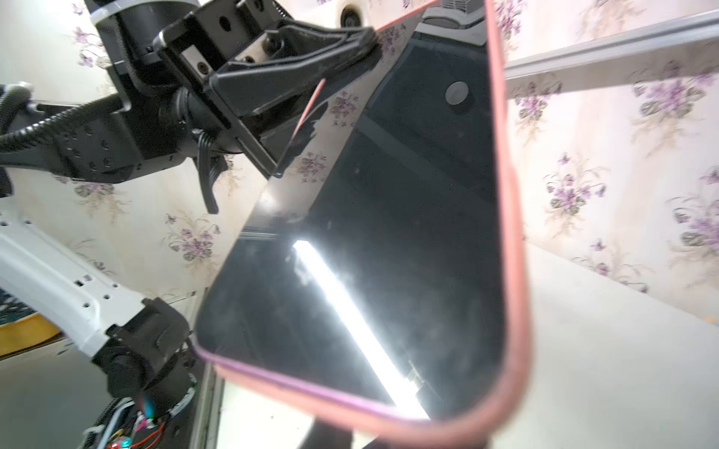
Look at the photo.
| the spot at pixel 327,90 camera range | 125 millimeters |
| the spot at pixel 651,142 camera range | 439 millimeters |
| Euclidean the spot at pixel 636,46–the spot at pixel 609,18 | 123 millimeters |
| direct distance the spot at pixel 91,277–the spot at pixel 563,44 | 886 millimeters |
| range to the spot at pixel 609,18 | 453 millimeters |
| farther target (the spot at pixel 91,277, the spot at pixel 141,107) | the spot at pixel 91,277 |
| the spot at pixel 563,44 or the spot at pixel 636,46 farther away | the spot at pixel 563,44 |
